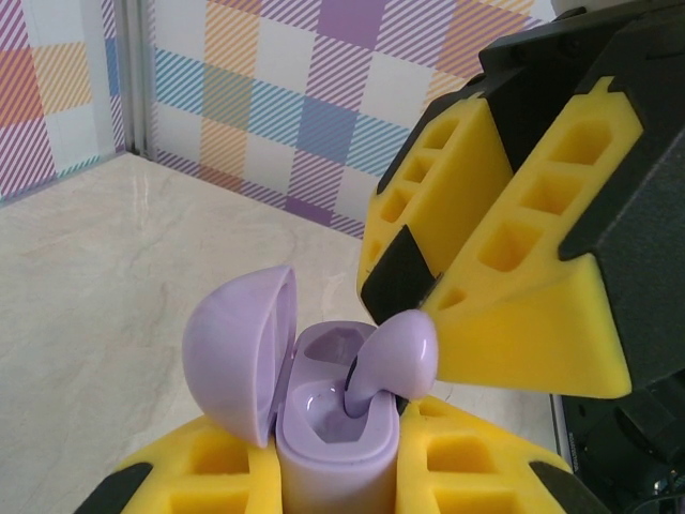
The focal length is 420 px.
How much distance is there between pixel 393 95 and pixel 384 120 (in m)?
0.037

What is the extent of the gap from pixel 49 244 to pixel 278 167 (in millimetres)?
361

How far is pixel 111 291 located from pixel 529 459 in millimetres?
483

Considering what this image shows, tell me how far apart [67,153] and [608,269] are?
754 mm

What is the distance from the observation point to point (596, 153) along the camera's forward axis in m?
0.079

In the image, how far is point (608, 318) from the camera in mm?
66

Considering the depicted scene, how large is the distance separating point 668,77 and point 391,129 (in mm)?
590

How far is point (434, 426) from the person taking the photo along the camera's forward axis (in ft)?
0.238

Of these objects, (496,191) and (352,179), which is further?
(352,179)

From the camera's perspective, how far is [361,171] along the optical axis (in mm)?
682

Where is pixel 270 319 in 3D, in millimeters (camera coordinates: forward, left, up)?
(72, 11, -11)

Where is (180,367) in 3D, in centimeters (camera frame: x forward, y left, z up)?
(40.2, 15.0, -10.5)

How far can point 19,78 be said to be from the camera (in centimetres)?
53.3

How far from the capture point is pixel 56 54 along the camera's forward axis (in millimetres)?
568

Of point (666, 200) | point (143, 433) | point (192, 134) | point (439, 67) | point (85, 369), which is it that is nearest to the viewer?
point (666, 200)

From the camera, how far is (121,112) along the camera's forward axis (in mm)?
721

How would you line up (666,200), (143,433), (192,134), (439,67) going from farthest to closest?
1. (192,134)
2. (439,67)
3. (143,433)
4. (666,200)

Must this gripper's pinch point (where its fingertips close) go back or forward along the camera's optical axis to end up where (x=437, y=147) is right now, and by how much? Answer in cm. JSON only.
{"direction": "forward", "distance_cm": 2.6}

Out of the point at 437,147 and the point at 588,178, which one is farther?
the point at 437,147

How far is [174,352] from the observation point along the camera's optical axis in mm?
414

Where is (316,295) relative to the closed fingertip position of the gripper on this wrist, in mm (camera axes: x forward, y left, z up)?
(438, 26, -11)

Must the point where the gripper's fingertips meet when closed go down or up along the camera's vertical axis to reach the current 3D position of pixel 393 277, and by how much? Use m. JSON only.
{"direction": "up", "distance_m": 0.030}

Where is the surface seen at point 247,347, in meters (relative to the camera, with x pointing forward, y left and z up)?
(0.063, 0.013, -0.013)

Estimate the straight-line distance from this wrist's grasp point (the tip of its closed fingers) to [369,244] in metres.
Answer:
0.045

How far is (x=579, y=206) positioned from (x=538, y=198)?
0.038ft

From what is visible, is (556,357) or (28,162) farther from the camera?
(28,162)

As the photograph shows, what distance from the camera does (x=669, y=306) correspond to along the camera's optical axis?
70 mm
